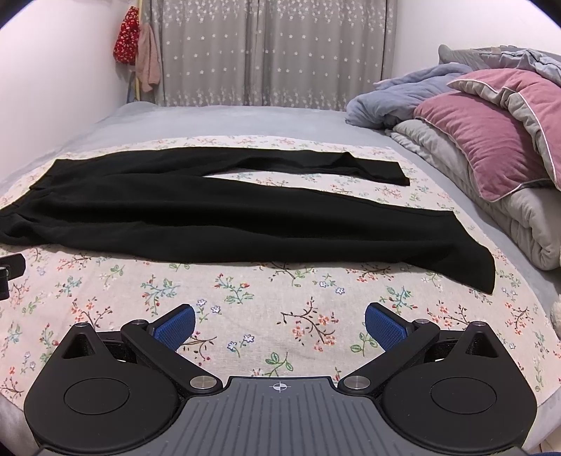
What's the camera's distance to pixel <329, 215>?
327 millimetres
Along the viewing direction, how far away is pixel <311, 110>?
1304 millimetres
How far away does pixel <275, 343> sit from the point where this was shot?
201 millimetres
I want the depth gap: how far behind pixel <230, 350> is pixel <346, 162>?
308 millimetres
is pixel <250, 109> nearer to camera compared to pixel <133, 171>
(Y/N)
N
